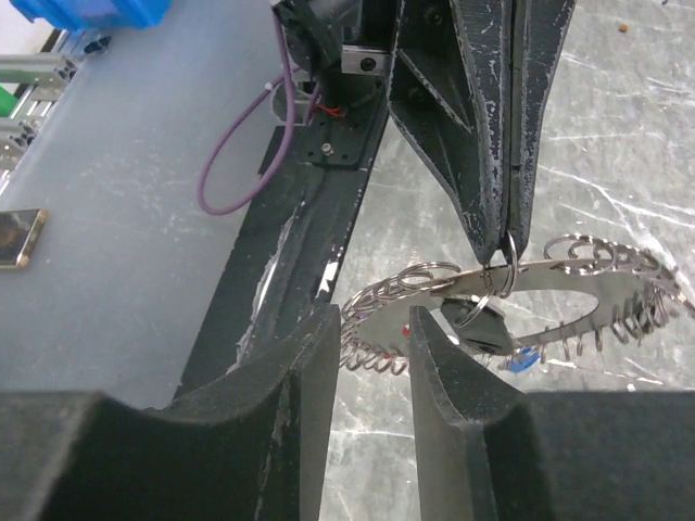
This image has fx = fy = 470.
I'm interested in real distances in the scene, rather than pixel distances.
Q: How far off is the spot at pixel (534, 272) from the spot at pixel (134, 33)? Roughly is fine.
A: 77 cm.
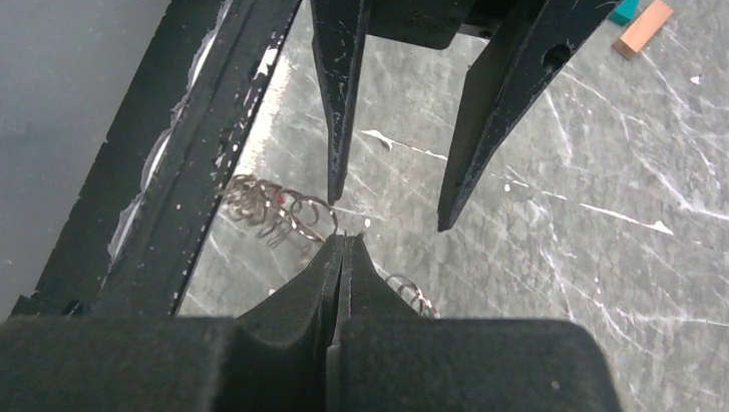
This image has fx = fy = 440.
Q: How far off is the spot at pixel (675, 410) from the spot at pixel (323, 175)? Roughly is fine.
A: 39 cm.
